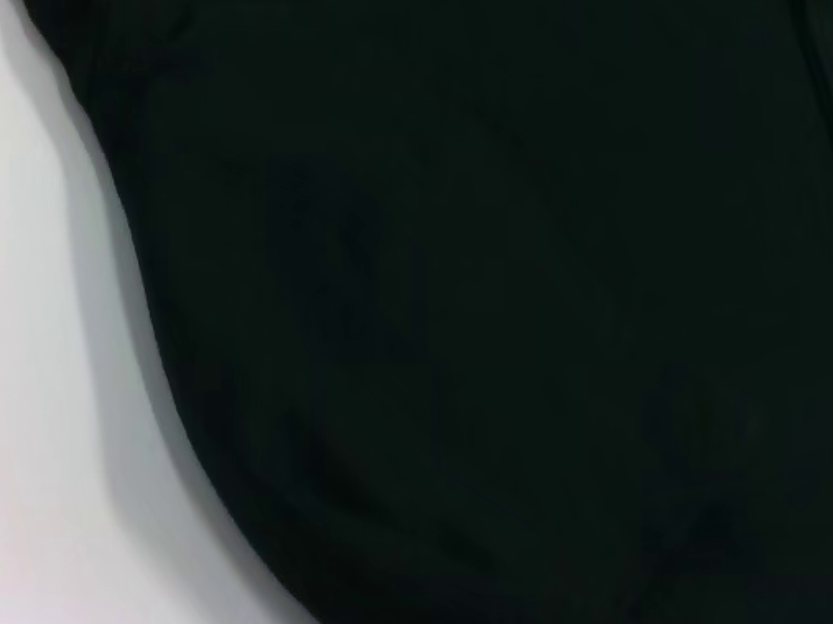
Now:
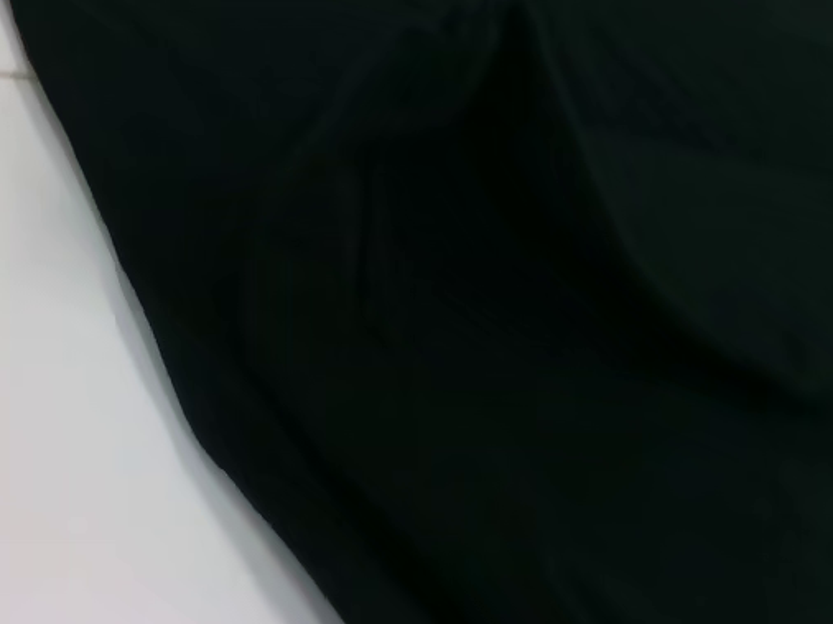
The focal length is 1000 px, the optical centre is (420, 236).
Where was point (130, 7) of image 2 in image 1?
out of view
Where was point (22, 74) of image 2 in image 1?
out of view
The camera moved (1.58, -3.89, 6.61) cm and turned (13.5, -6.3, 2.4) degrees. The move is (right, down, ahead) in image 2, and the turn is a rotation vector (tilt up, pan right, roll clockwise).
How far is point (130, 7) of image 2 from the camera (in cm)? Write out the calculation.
In image 1: out of view, so can't triangulate
Depth by eye: about 32.6 cm
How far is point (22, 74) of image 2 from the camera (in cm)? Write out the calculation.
In image 1: out of view, so can't triangulate
Depth by eye: about 28.7 cm
